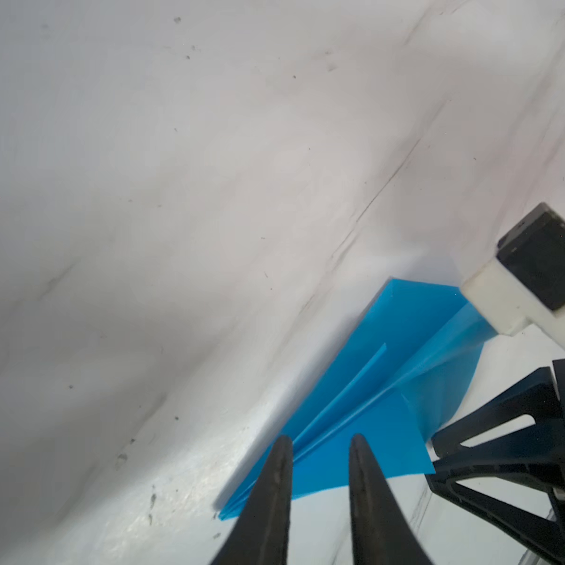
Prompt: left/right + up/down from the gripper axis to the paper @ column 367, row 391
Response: 26 millimeters right; 39 millimeters down.

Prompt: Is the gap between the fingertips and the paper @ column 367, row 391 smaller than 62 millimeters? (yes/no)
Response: No.

